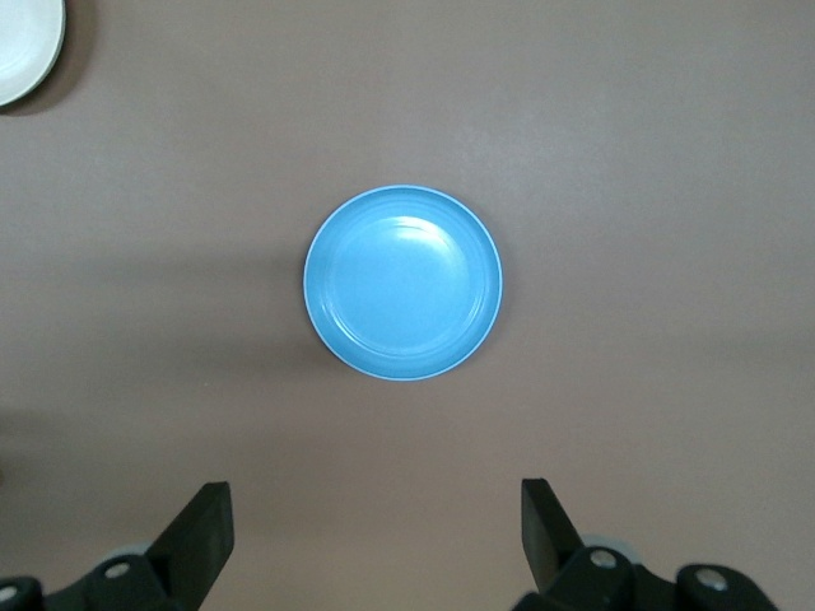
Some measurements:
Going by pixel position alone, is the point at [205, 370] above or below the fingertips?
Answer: above
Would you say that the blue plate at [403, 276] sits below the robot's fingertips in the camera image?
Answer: no
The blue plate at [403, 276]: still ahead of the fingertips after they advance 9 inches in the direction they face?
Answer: yes
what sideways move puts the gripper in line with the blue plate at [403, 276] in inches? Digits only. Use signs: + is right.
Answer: 0.3
